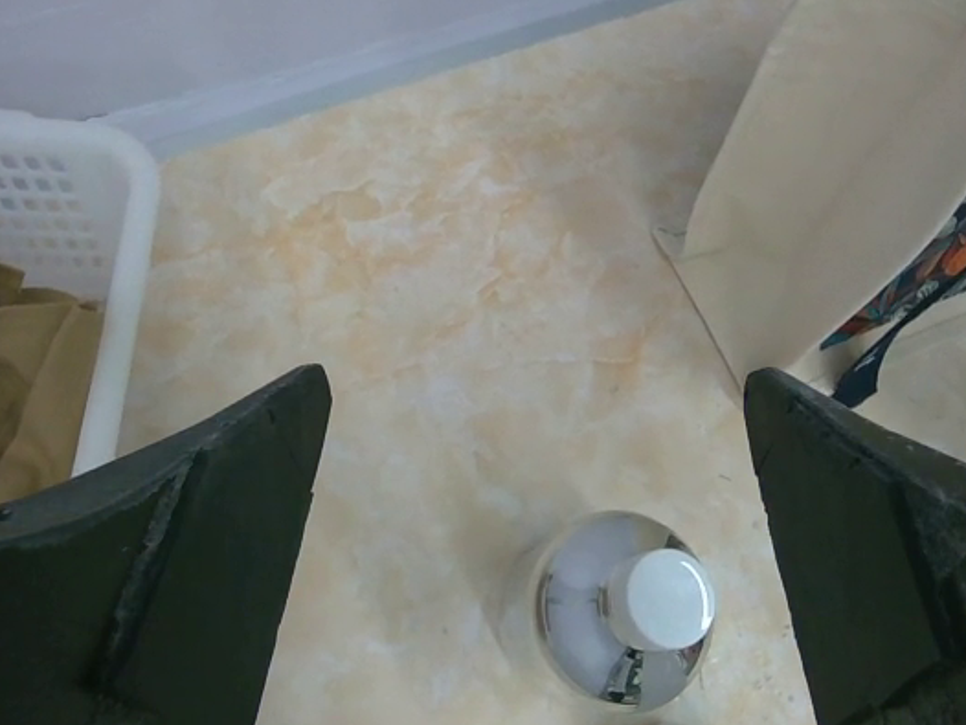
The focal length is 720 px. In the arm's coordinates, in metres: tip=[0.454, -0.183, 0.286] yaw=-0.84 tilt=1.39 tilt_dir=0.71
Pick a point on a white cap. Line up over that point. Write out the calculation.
White cap: pixel (660, 595)
Where the gripper would land: (479, 577)
Offset right in the picture ≈ 0.050 m
Offset up in the picture ≈ -0.028 m
Picture right, in the arm's axes = (cos(yaw), sin(yaw)) = (cos(-0.84), sin(-0.84)) = (0.667, -0.745)
Picture up, in the arm's axes = (-sin(yaw), cos(yaw)) = (0.745, 0.667)
Move = offset right * picture right + offset up * picture up = 0.050 * (0.667, -0.745) + (-0.028) * (0.745, 0.667) = (0.012, -0.056) m
New position = tip + move = (0.454, -0.183) + (0.012, -0.056) = (0.466, -0.239) m
Length of the move = sqrt(0.012^2 + (-0.056)^2) = 0.057 m
Already lined up (within 0.02 m)? 0.057 >= 0.02, so no
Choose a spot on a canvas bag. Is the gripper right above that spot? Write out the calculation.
Canvas bag: pixel (941, 44)
Where the gripper would land: (479, 577)
Offset right in the picture ≈ 0.176 m
Offset up in the picture ≈ 0.185 m
Picture right, in the arm's axes = (cos(yaw), sin(yaw)) = (cos(-0.84), sin(-0.84)) = (0.667, -0.745)
Picture up, in the arm's axes = (-sin(yaw), cos(yaw)) = (0.745, 0.667)
Move = offset right * picture right + offset up * picture up = 0.176 * (0.667, -0.745) + 0.185 * (0.745, 0.667) = (0.255, -0.008) m
New position = tip + move = (0.454, -0.183) + (0.255, -0.008) = (0.709, -0.191) m
Length of the move = sqrt(0.255^2 + (-0.008)^2) = 0.255 m
Lined up (within 0.02 m)? 0.255 >= 0.02, so no
